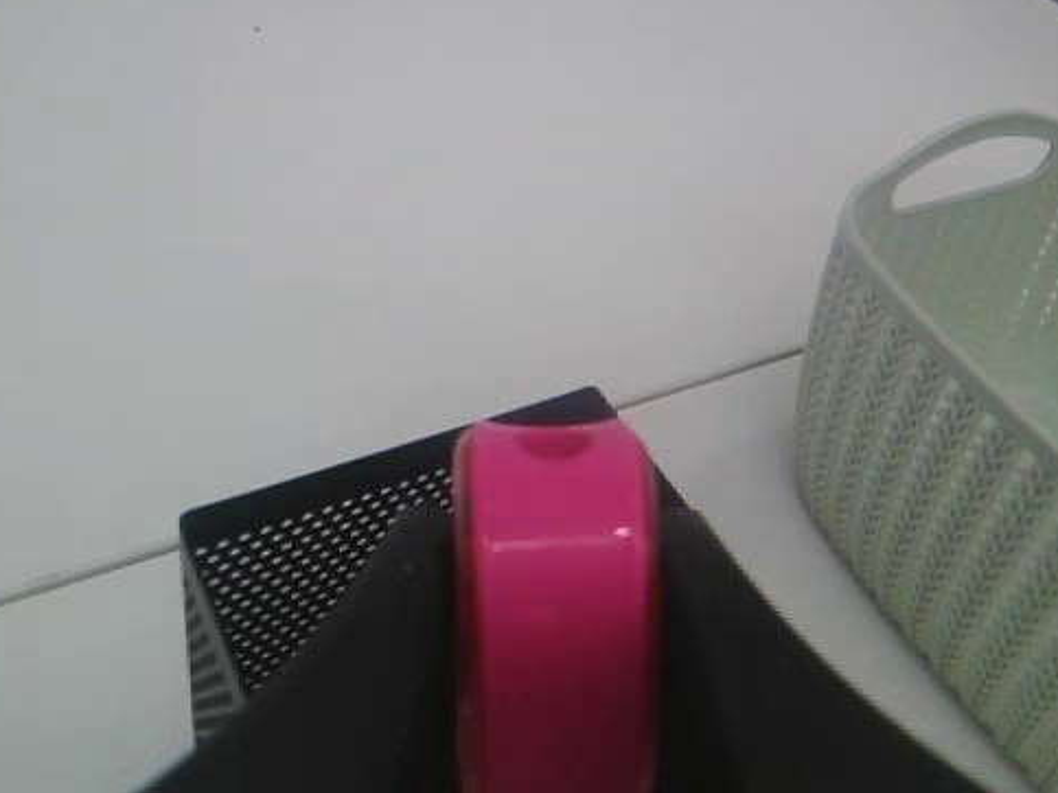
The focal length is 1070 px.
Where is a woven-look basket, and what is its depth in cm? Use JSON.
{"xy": [964, 485], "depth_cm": 23.7}
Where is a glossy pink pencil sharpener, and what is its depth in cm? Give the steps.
Location: (557, 500)
Endpoints: (459, 645), (658, 641)
Span in pixels = √((658 − 459)² + (645 − 641)²) = 199 px
Real span ≈ 1.9 cm
Distance = focal length × real span / span in pixels = 1070 × 1.9 / 199 = 10.2 cm
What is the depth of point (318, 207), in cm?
38.8
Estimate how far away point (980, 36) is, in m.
0.60
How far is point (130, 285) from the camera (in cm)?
34.1
